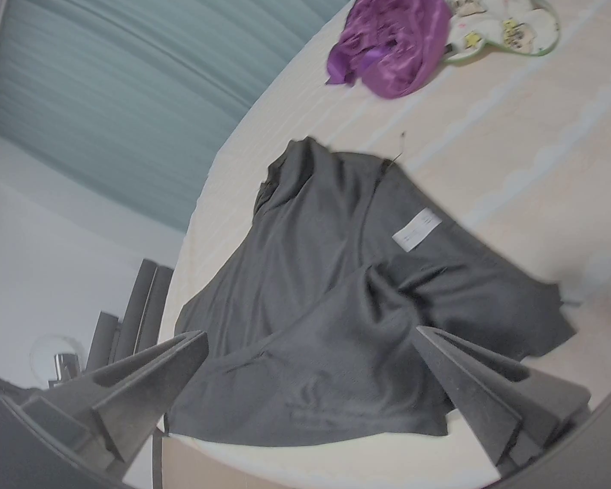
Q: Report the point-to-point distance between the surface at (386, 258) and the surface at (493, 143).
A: 12 centimeters
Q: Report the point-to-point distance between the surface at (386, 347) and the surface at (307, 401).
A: 7 centimeters
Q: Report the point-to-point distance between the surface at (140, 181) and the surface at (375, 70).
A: 238 centimeters
